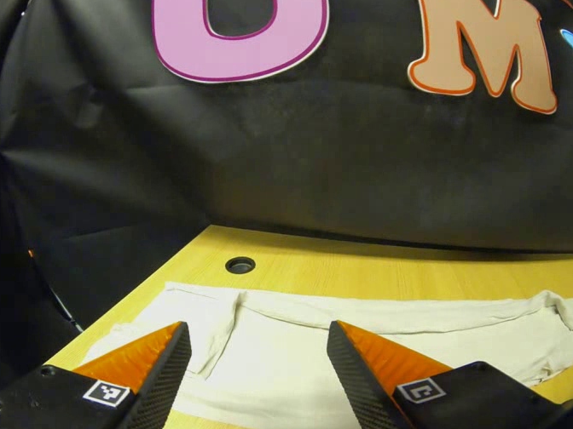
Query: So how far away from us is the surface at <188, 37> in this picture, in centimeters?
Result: roughly 24.2 centimeters
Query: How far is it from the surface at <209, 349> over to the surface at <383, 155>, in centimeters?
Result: roughly 32.1 centimeters
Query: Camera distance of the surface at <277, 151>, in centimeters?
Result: roughly 34.2 centimeters
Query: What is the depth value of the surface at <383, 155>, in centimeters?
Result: roughly 31.3 centimeters
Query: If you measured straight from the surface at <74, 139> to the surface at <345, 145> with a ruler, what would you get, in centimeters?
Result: roughly 41.0 centimeters
